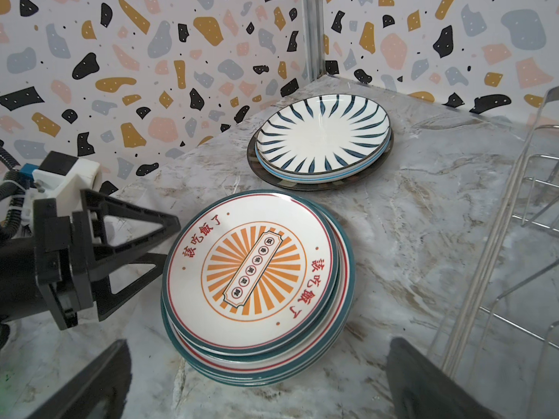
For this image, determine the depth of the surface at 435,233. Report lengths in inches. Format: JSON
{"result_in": 11.9}
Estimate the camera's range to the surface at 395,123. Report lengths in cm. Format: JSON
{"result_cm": 45.7}
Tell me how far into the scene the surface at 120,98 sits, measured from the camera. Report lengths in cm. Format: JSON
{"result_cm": 46.4}
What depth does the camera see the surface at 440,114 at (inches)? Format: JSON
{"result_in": 17.7}
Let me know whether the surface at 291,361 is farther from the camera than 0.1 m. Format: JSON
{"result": true}
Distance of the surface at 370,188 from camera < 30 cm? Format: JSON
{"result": false}
